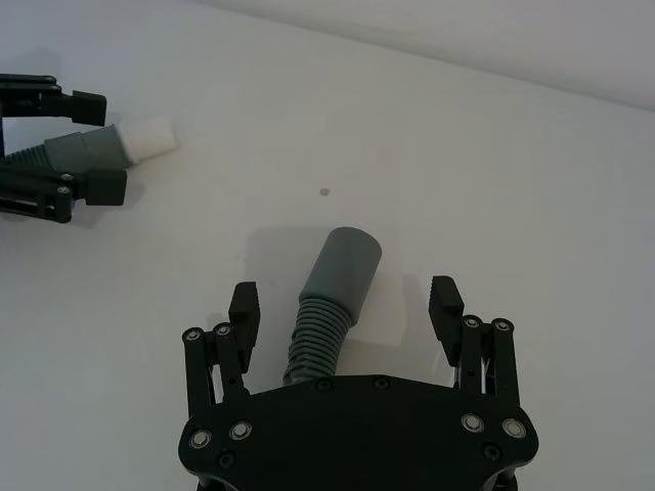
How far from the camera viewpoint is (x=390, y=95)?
0.977ft

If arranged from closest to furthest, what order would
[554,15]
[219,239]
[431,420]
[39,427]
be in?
[431,420] < [39,427] < [219,239] < [554,15]

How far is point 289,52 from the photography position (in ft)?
1.096

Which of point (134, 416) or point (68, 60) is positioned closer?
point (134, 416)

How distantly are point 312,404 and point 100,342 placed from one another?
0.131m

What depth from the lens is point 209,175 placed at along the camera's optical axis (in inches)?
9.85

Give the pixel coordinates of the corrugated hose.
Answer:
(318,342)

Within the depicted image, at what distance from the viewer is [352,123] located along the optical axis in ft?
0.922

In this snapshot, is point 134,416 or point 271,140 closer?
point 134,416

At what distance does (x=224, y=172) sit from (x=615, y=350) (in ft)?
0.765

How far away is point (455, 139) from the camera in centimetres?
26.8

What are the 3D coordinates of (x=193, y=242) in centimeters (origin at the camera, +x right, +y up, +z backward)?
(-7.4, 0.1, -22.0)

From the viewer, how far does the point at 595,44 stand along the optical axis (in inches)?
11.13

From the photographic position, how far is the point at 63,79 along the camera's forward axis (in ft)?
0.990

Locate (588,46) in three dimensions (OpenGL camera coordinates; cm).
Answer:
(18.6, 14.3, -28.6)

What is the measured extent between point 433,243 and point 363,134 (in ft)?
0.317

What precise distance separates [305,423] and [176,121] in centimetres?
24.1

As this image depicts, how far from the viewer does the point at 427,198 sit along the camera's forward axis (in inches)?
9.43
